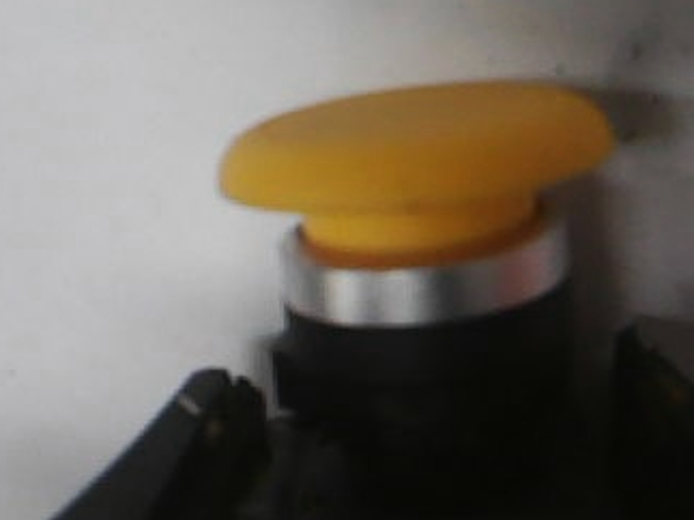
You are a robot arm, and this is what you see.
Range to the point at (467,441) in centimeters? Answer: 9.9
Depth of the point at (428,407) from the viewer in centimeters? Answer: 9.7
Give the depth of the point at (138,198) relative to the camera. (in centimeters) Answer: 13.0
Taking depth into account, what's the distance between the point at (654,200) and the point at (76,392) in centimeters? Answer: 7.5
